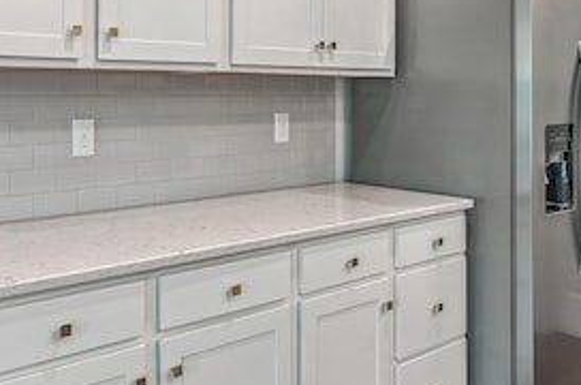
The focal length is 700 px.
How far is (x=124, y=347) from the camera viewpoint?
169cm

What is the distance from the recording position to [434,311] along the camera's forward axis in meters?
2.67

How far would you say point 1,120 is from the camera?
1982mm

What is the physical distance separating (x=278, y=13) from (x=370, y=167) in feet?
3.18

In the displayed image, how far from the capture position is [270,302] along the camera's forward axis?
204cm

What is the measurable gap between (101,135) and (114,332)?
0.81 meters

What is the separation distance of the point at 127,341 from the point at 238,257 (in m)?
0.39

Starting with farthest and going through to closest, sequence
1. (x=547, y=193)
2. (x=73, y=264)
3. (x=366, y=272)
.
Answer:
(x=547, y=193)
(x=366, y=272)
(x=73, y=264)

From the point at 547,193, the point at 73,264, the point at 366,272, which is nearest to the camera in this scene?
the point at 73,264

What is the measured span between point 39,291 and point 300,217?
996 mm

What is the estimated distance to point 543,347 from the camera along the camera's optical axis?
278 centimetres

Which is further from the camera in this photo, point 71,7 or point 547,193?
point 547,193

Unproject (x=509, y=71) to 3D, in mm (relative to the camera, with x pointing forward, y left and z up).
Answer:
(2629, -764, 443)

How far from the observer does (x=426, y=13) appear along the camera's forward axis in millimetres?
2851

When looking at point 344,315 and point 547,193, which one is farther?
point 547,193

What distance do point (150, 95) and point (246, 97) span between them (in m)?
0.47

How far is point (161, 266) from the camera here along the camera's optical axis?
1.74m

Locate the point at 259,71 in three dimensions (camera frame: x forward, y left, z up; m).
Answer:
(2.38, 0.11, 0.42)

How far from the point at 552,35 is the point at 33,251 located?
199 centimetres

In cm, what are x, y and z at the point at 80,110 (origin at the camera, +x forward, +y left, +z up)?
(218, 68, 26)

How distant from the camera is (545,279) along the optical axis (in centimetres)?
277

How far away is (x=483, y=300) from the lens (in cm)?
283
